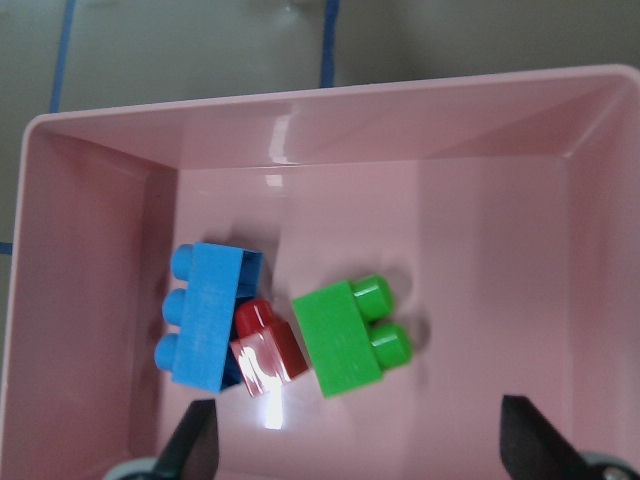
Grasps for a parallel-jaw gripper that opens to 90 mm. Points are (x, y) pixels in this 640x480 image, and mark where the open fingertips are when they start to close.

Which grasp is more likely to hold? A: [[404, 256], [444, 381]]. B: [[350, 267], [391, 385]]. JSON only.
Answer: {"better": "B", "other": "misses"}

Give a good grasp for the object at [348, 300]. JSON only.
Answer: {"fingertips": [[304, 348], [417, 308]]}

